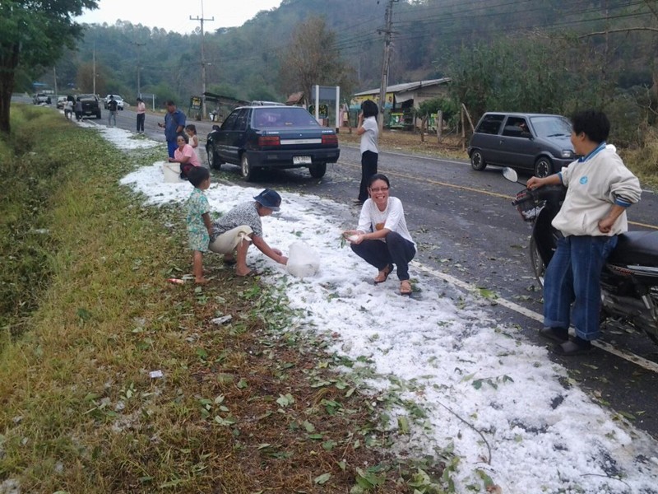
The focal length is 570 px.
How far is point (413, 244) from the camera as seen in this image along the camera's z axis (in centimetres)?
556

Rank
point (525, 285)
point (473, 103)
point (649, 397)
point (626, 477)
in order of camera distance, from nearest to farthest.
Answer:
point (626, 477) → point (649, 397) → point (525, 285) → point (473, 103)

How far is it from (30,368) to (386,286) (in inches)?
126

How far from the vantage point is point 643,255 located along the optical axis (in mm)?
3939

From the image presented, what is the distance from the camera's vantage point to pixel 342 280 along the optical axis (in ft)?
19.1

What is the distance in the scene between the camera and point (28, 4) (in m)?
26.0

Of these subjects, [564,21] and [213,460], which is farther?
[564,21]

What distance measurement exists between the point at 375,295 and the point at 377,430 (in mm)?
2118

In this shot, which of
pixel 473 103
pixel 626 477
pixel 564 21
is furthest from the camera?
pixel 564 21

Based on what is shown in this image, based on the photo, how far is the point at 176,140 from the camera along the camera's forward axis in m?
13.6

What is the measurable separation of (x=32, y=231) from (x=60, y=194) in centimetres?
248

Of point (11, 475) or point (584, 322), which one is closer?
point (11, 475)

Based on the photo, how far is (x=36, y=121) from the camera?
39.2 metres

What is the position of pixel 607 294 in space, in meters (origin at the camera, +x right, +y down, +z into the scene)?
(2.13, 0.36, 4.34)

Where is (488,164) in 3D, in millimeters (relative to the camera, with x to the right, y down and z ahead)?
(4475, -2324, 15953)

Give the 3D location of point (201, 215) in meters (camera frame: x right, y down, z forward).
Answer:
(-1.32, -0.33, 5.86)

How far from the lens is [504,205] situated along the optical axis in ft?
33.6

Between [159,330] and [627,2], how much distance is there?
143 feet

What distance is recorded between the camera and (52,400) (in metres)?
3.83

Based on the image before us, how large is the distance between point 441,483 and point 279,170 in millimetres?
12210

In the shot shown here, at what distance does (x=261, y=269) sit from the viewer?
247 inches

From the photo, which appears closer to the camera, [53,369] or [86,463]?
[86,463]

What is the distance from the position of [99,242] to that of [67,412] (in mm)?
4536
